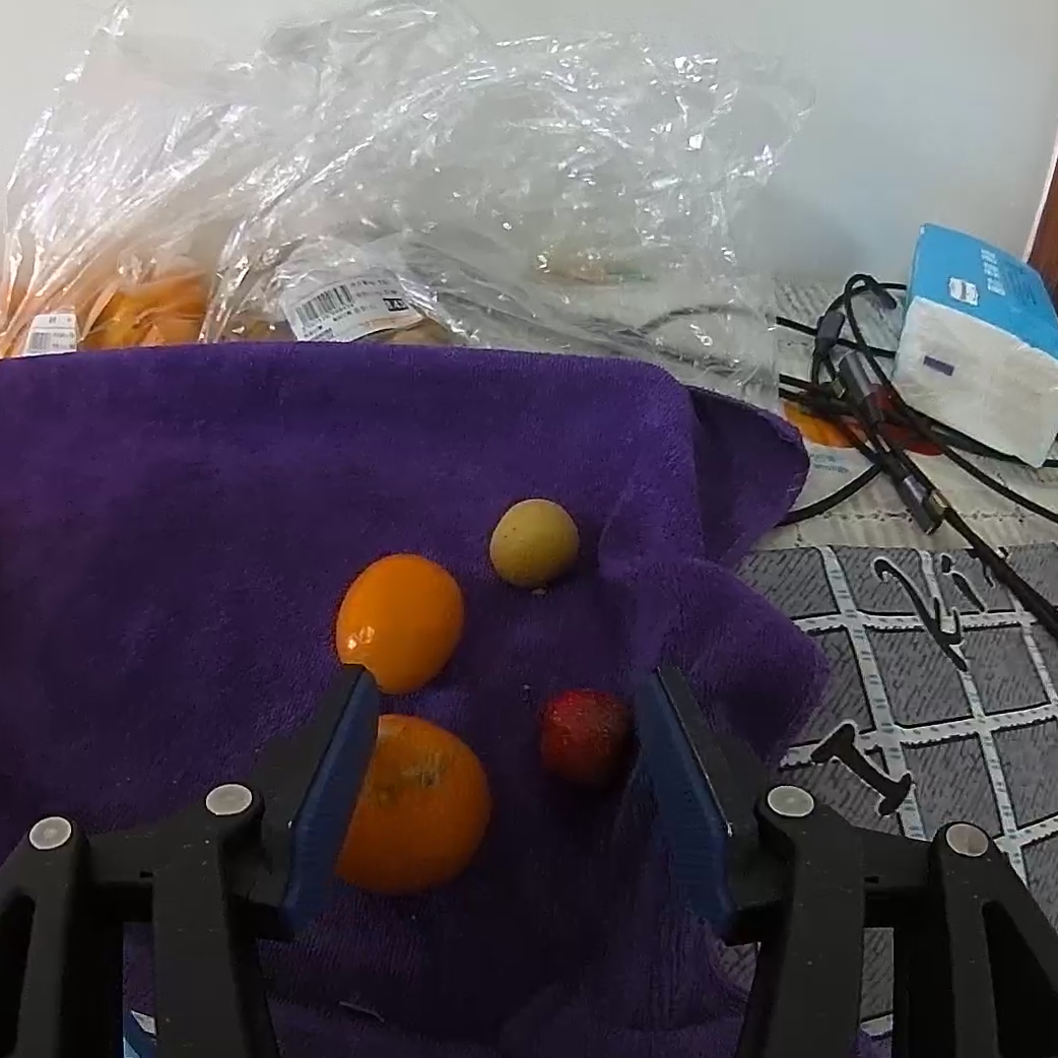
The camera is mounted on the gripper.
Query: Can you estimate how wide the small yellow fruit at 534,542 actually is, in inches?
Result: Somewhere near 1.0 in.
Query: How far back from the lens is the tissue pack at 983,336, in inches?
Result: I'd estimate 8.0 in.
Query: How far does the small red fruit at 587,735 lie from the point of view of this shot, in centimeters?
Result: Roughly 13.6 cm from the viewpoint.
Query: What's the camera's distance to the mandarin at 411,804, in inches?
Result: Looks like 4.6 in.
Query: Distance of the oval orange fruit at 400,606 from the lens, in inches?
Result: Around 5.9 in.
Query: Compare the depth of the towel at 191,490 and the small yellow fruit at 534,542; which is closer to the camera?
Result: The small yellow fruit is closer.
